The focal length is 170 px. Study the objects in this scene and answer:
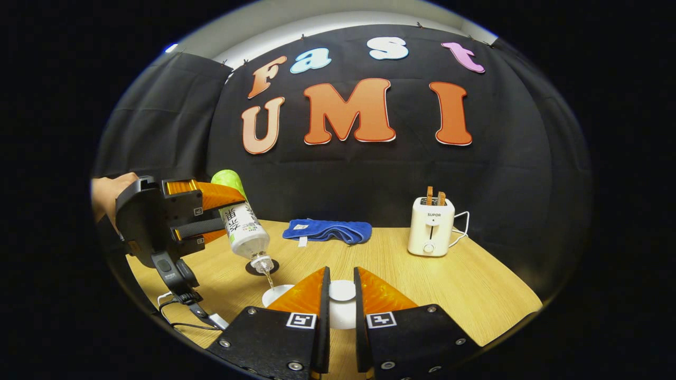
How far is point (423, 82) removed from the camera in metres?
0.465

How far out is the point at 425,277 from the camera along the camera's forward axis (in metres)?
0.318

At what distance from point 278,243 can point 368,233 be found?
1.135 feet

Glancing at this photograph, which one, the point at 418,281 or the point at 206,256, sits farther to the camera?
the point at 206,256

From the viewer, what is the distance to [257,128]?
76.3 centimetres

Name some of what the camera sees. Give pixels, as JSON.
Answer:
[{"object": "lid", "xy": [341, 290]}]

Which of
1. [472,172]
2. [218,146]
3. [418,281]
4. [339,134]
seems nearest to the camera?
[418,281]

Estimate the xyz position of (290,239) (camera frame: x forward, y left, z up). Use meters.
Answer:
(0.614, 0.193, -0.197)

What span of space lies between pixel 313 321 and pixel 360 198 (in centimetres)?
62.8

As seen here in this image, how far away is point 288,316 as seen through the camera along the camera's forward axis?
0.064 metres

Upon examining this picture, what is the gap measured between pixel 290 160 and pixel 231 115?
0.663 metres

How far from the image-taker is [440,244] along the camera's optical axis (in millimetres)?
383

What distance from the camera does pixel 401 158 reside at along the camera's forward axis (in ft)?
1.917

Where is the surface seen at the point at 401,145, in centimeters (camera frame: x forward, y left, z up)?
(57.3, -22.8, 20.6)

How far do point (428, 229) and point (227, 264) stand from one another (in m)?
0.601

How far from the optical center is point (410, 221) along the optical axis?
2.110 ft

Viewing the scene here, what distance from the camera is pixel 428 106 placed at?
48.7 cm

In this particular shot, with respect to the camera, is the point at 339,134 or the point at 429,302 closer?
the point at 429,302
